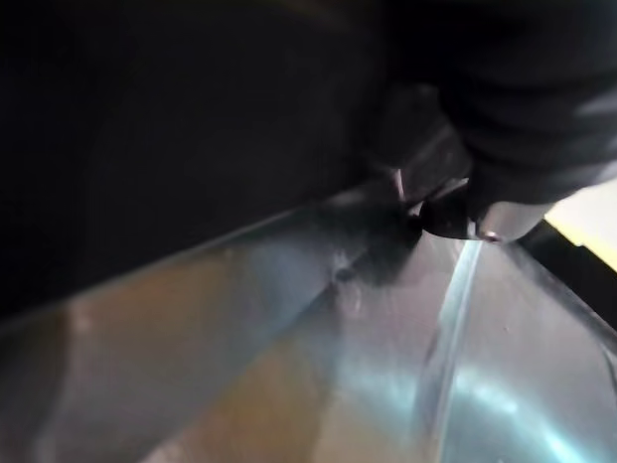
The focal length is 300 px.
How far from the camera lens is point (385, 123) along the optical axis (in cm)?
7.0

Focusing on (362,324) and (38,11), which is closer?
(38,11)

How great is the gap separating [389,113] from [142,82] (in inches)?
1.91

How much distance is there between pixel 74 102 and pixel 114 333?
3.4cm

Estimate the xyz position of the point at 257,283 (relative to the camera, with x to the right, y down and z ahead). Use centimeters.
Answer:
(-1.1, 1.1, 6.5)

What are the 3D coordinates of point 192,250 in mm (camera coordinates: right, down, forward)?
(-23, 4, 61)

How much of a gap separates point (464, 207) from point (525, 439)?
0.073 m

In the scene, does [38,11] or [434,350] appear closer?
[38,11]

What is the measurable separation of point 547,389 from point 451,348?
46mm

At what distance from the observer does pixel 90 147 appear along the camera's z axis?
0.040 m

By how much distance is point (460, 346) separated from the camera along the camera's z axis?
90mm

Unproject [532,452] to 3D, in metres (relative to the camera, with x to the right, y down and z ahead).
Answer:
(0.064, 0.063, 0.082)

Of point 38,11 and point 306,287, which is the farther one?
point 306,287

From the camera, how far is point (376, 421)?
2.53 inches

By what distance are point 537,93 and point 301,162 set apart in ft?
0.133

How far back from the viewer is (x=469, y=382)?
0.085 meters

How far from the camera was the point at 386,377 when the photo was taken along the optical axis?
7.1 cm

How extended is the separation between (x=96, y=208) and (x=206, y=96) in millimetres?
23

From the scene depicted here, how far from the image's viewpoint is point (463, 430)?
75 mm

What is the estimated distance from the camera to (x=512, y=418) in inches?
3.36

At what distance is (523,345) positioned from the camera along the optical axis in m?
0.105
